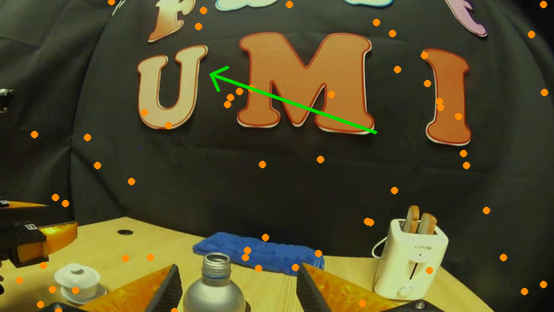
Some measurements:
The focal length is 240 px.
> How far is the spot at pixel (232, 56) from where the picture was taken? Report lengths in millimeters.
557
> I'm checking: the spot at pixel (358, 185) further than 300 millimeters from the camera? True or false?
true
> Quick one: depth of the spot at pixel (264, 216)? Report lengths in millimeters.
557
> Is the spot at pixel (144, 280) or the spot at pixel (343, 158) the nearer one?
spot at pixel (144, 280)
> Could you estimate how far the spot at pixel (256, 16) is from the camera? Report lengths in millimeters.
553
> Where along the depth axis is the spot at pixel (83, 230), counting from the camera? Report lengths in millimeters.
456
